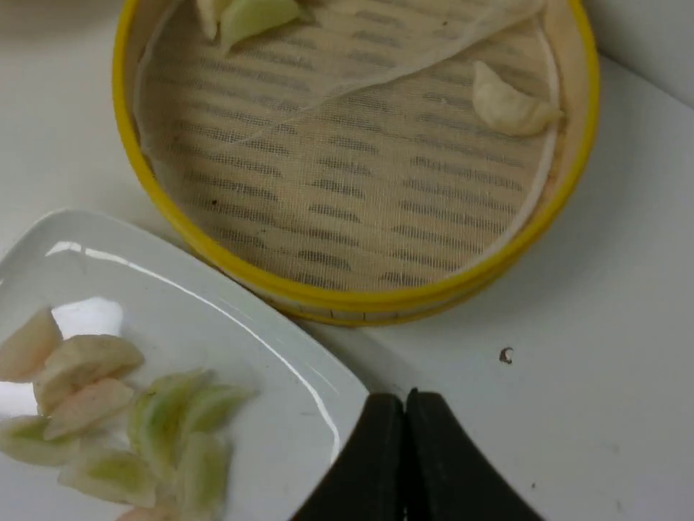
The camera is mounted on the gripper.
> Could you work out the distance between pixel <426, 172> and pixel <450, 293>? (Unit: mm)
It's about 84 mm.
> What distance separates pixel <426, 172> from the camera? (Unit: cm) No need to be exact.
Somewhere near 38 cm.
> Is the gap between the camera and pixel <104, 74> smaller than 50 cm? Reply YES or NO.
YES
